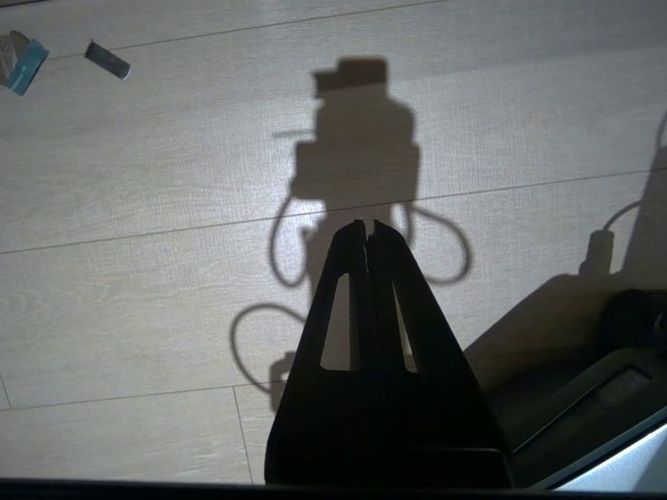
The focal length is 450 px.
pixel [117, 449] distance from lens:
58.1cm
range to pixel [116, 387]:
56.1cm
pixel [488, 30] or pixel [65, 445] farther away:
pixel [65, 445]
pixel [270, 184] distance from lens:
50.9cm
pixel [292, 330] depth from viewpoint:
54.6cm
